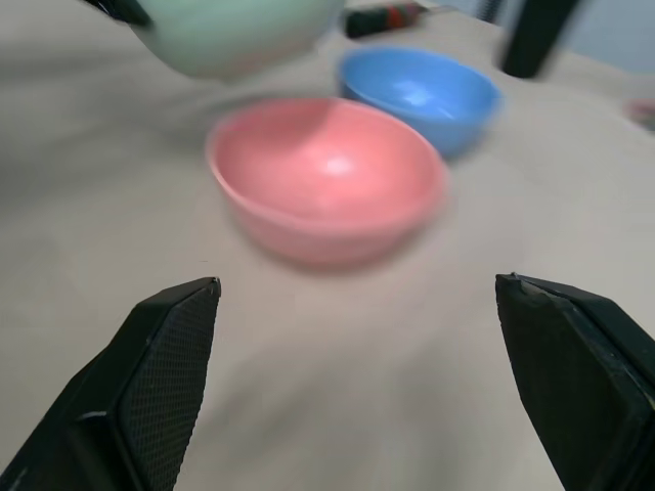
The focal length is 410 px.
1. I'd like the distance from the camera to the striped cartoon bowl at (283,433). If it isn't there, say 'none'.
none
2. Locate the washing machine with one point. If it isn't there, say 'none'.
none
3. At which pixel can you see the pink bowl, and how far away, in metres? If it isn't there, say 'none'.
(325,174), 0.291 m
